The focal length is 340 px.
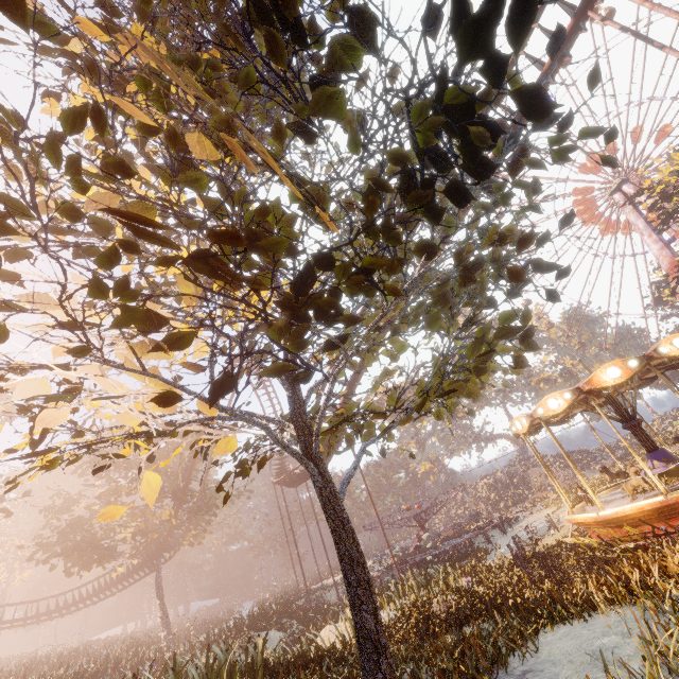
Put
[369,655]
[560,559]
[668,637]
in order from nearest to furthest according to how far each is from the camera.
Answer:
[369,655], [668,637], [560,559]

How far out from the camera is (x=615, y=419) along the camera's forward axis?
1331 cm

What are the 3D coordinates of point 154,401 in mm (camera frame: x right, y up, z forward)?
(-926, -310, 1697)

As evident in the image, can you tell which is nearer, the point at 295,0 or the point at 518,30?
the point at 518,30

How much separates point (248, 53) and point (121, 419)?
14.0 feet

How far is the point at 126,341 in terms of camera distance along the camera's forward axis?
5.34 ft

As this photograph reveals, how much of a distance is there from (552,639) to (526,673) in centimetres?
99

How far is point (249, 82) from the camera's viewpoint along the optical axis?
1875 millimetres

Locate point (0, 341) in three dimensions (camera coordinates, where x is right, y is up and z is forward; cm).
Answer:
(-113, -1, 113)

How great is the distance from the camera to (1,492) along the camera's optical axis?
49.0 m

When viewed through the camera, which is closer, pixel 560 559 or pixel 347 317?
pixel 347 317

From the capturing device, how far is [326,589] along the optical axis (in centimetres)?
3014

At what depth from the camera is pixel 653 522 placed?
33.0 ft

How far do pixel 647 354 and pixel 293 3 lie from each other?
13.5 m

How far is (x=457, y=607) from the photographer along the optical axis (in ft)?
31.9

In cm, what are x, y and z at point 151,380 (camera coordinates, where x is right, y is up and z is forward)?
(-102, -22, 184)

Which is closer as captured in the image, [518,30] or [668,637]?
[518,30]

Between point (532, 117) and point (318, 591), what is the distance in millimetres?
38466

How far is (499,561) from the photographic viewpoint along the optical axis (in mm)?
16359

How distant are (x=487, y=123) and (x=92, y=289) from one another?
5.62 ft

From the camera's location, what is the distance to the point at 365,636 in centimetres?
220

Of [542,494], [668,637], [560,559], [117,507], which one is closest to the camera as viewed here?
[117,507]

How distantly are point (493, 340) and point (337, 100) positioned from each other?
2.48m
